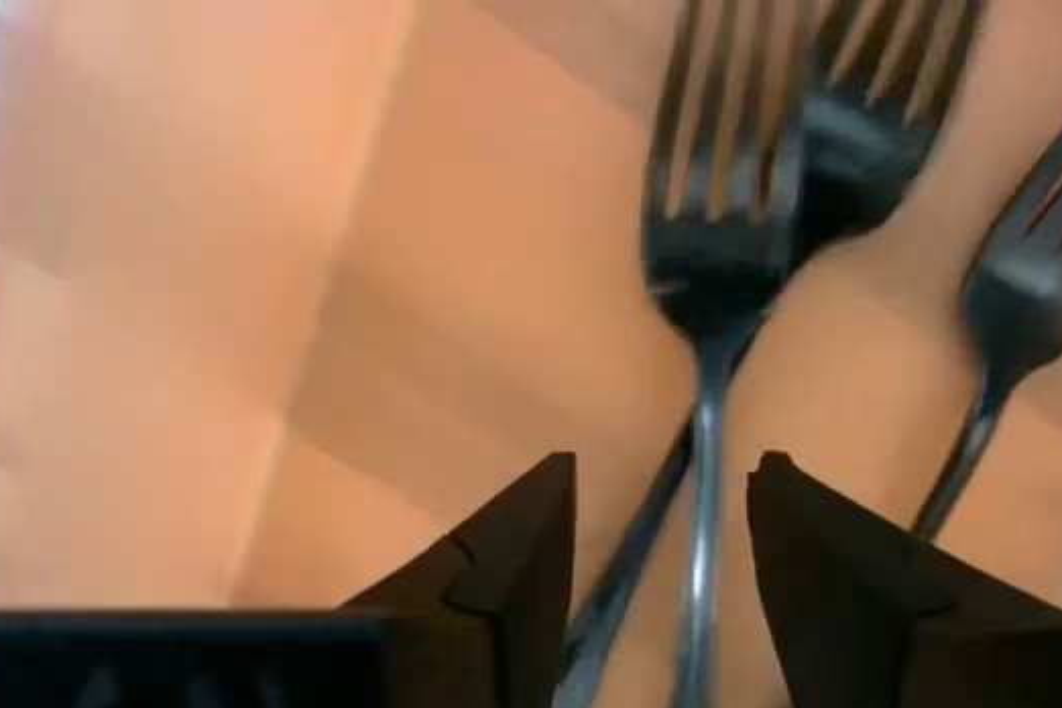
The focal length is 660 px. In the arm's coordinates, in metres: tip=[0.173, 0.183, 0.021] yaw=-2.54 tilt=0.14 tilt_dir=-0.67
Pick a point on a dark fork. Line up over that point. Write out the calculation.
Dark fork: at (1060, 243)
Going straight down, the gripper lands at: (653, 426)
Gap right in the image ~ 0.076 m
Gap up in the image ~ 0.038 m
Image right, in the arm's axes = (cos(yaw), sin(yaw)) = (cos(-2.54), sin(-2.54)) = (-0.824, -0.566)
Image up, in the arm's axes = (-sin(yaw), cos(yaw)) = (0.566, -0.824)
Move = gap right * image right + gap up * image up = 0.076 * (-0.824, -0.566) + 0.038 * (0.566, -0.824) = (-0.041, -0.074) m
Goal = tip + move = (0.173, 0.183) + (-0.041, -0.074) = (0.132, 0.109) m
Distance to move = sqrt((-0.041)**2 + (-0.074)**2) = 0.085 m
Lined up before moving (within 0.02 m)? 0.085 >= 0.02, so no
